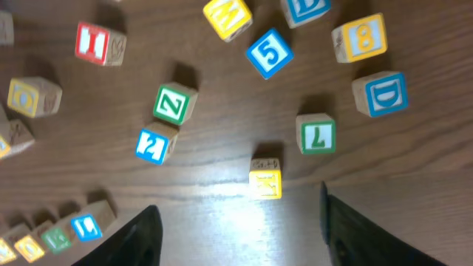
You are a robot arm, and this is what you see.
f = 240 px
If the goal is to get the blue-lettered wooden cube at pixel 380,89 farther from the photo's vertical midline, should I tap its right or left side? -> left
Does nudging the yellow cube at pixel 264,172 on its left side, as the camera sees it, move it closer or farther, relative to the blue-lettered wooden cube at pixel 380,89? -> closer
